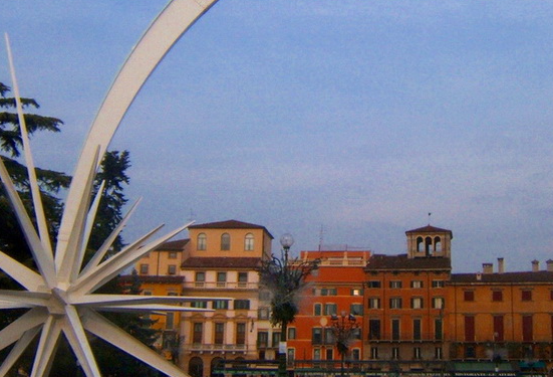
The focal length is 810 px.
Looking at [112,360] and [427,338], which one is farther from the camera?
[427,338]

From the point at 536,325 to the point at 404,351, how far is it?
12912 mm

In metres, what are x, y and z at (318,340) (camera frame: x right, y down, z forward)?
(4.09, 14.56, 77.99)

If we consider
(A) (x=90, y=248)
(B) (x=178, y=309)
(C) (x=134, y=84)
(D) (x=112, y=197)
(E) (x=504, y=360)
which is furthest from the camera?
(E) (x=504, y=360)

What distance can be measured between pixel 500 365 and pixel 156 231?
54.1 metres

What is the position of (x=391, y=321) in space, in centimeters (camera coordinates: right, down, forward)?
(1138, 1306, 7926)

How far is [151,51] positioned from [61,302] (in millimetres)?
7882

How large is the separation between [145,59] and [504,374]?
53.5 meters

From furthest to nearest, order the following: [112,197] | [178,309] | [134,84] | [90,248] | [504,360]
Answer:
1. [504,360]
2. [112,197]
3. [90,248]
4. [134,84]
5. [178,309]

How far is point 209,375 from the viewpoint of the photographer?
76400 millimetres

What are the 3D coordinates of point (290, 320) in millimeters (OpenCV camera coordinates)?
(423, 3803, 23547)

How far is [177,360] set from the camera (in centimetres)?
7437

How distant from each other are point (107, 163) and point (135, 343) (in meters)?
29.3

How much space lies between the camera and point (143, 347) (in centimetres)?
2199

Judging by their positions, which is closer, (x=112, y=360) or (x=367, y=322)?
(x=112, y=360)

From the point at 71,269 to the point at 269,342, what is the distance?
58.5 meters

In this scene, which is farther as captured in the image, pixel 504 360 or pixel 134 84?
pixel 504 360

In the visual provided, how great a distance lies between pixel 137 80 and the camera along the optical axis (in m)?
24.8

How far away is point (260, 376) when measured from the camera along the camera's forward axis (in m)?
70.6

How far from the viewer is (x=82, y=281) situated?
21.7 meters

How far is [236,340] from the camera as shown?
78694mm

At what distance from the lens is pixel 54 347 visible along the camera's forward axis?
2220 cm

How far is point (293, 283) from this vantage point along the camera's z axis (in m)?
23.9
